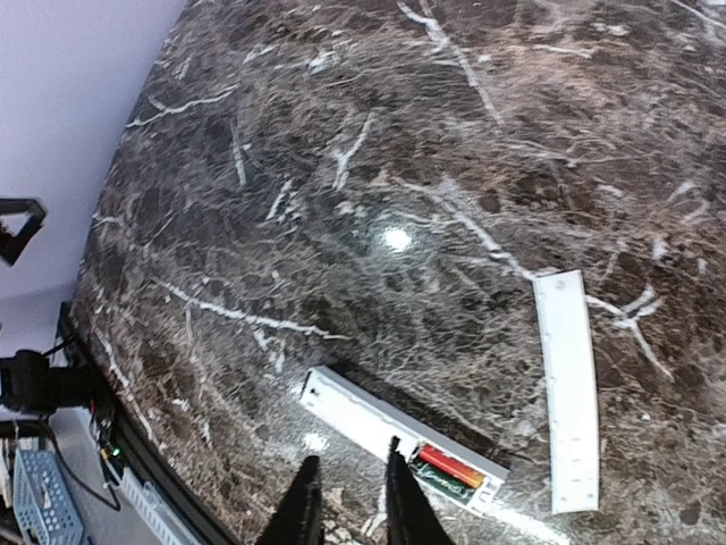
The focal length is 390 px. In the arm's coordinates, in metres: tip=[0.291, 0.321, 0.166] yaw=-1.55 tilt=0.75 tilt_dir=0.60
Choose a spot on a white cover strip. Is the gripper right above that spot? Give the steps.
White cover strip: pixel (558, 292)
Where the gripper would land: (467, 391)
Error right in the image ≈ 0.059 m
Error up in the image ≈ 0.059 m
Image right, in the arm's axes = (cos(yaw), sin(yaw)) = (cos(-1.55), sin(-1.55)) = (0.021, -1.000)
Image up, in the arm's axes = (-sin(yaw), cos(yaw)) = (1.000, 0.021)
Move = error right × image right + error up × image up = 0.059 × (0.021, -1.000) + 0.059 × (1.000, 0.021) = (0.060, -0.058) m
Target = tip + move = (0.291, 0.321) + (0.060, -0.058) = (0.351, 0.263) m
Length of the move = √(0.060² + (-0.058)²) = 0.083 m
Lined up (within 0.02 m)? 0.083 ≥ 0.02, so no
